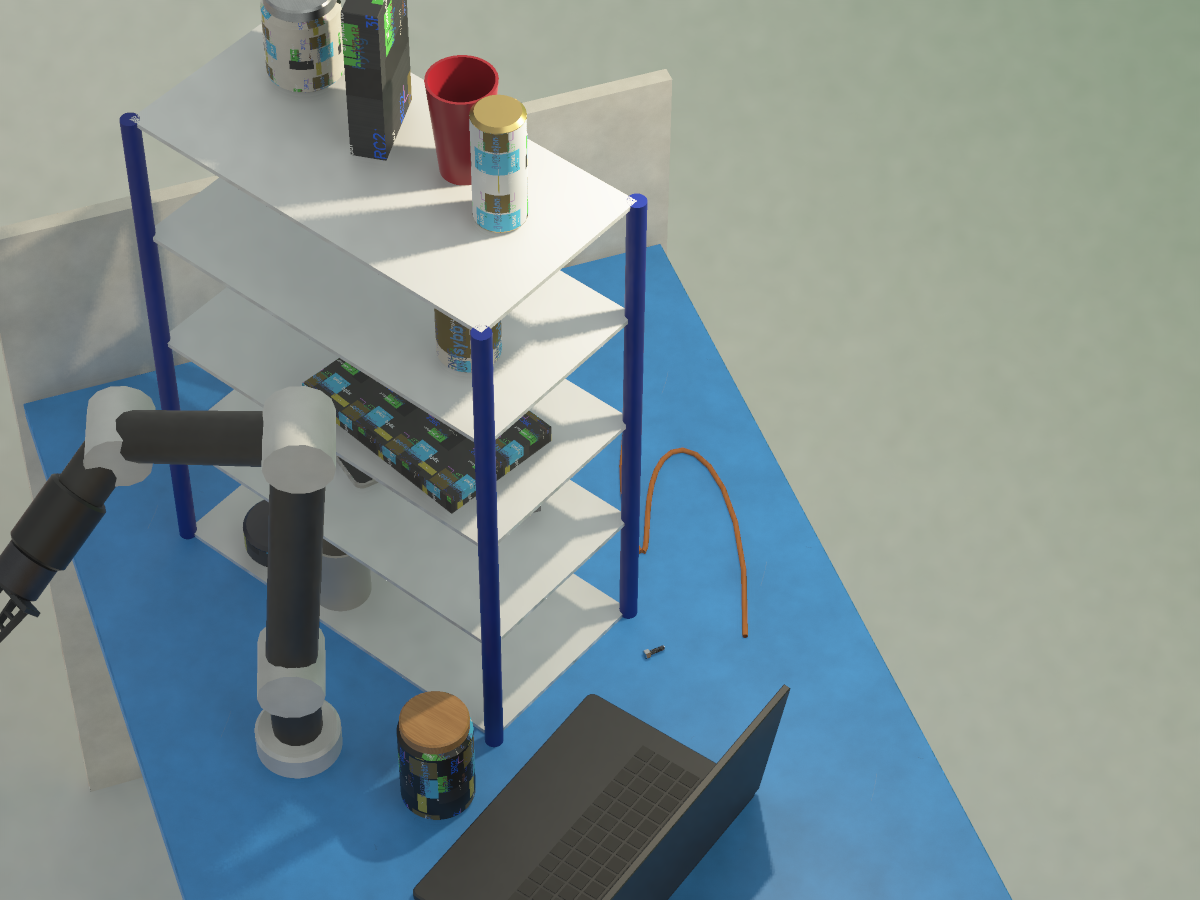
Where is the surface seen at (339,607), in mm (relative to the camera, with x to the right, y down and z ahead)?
(-287, 174, 3427)

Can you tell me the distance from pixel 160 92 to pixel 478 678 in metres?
2.080

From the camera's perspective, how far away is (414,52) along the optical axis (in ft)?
17.215

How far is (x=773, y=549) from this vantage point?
3.503 metres

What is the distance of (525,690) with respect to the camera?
3.361m

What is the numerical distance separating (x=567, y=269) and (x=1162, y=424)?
4.169 feet

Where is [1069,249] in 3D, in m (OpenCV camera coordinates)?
(0.746, -0.319, 4.940)

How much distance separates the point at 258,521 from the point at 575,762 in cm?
47.2

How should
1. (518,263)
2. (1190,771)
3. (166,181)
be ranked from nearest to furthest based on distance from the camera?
(518,263) → (1190,771) → (166,181)

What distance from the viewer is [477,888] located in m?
3.182

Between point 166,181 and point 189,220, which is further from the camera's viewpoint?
point 166,181

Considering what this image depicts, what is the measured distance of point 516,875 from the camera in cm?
319.3

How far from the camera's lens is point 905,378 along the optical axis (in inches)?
187.01

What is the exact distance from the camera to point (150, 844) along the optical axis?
4168mm

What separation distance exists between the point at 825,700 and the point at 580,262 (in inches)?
28.54

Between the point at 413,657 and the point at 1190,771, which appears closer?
the point at 413,657

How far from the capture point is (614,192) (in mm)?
2983
